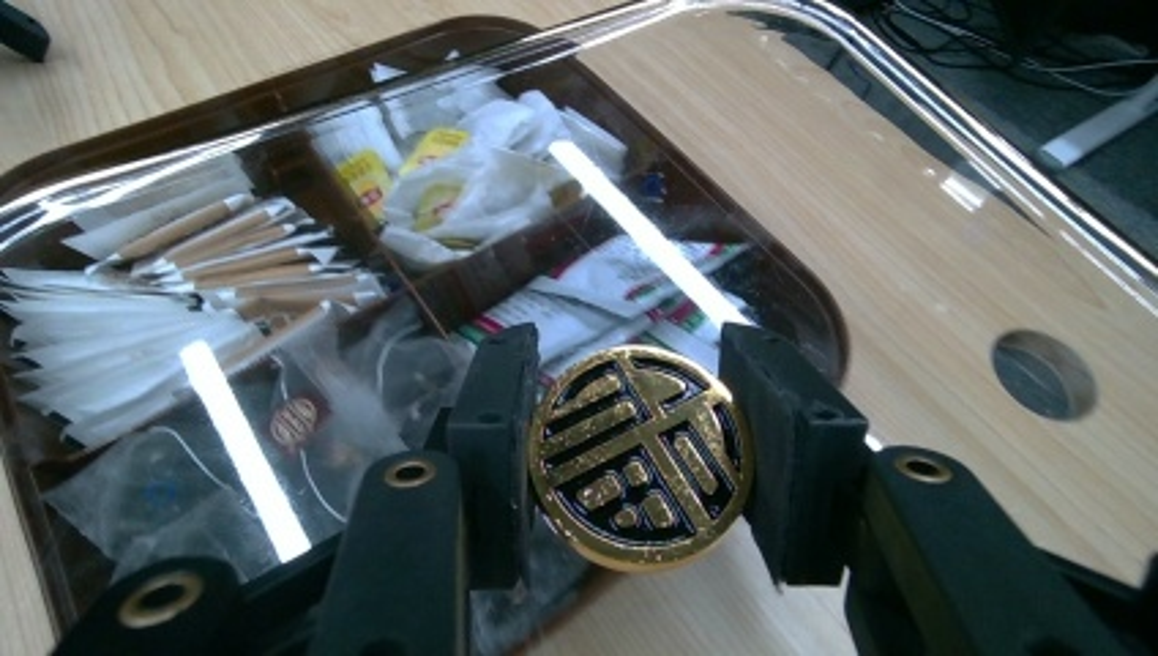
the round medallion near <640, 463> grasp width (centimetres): 3.1
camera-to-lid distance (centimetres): 27.4
